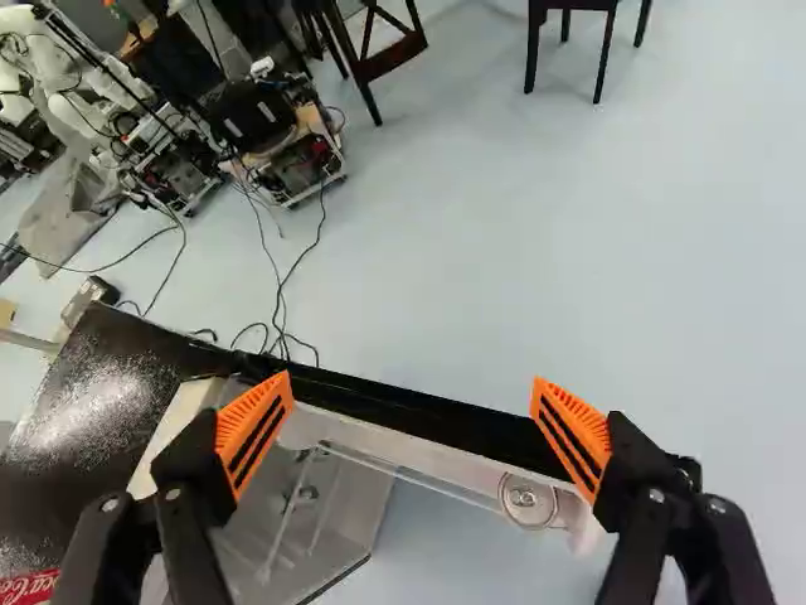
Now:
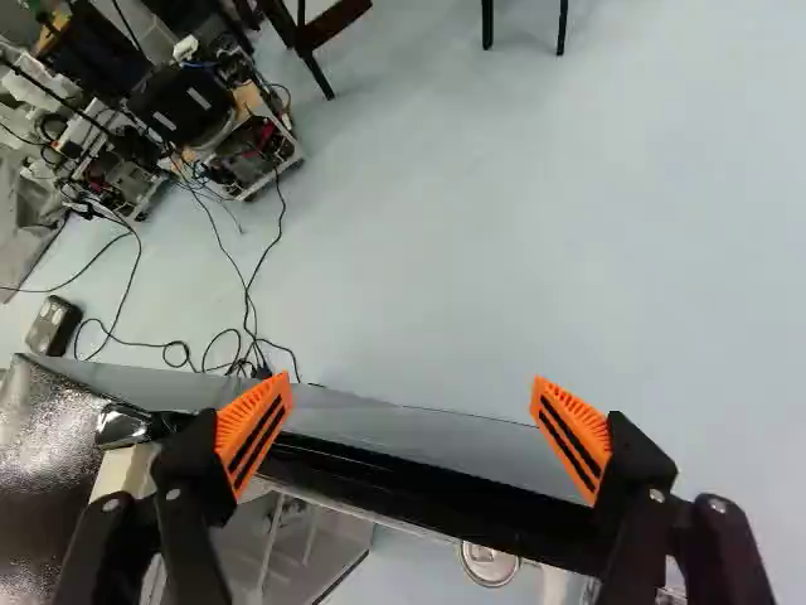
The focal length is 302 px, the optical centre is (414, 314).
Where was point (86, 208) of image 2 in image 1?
[142, 198]
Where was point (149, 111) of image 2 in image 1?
[220, 117]
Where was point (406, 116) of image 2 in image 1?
[447, 146]
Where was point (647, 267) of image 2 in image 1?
[671, 302]
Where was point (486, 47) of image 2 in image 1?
[527, 92]
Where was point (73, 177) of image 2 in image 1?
[136, 169]
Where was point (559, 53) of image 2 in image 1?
[595, 102]
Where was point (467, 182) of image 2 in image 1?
[500, 208]
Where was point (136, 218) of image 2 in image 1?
[185, 214]
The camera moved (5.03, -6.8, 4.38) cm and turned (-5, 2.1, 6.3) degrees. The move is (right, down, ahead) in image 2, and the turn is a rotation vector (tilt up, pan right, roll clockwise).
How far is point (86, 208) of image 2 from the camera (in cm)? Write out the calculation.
In image 1: (142, 198)
Lens distortion: too large to triangulate
Depth ≈ 163.8 cm
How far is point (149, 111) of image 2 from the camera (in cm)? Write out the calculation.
In image 1: (220, 117)
Lens distortion: too large to triangulate
Depth ≈ 110.6 cm
